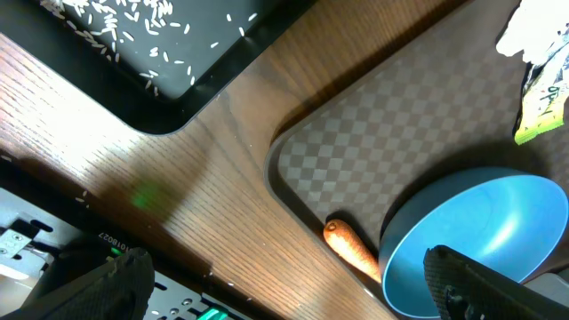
Query: Is the small pale blue bowl seen at (491, 212) positioned to the left or right of the gripper in this frame?
Result: right
Query: Could you tell me how far to the left or right the black tray seen at (156, 115) is from the fingers in millimeters?
Result: 89 left
Query: Based on the wrist camera, what up or down move of the end effector aligns it with the black tray seen at (156, 115) in millimeters?
Result: 13 up
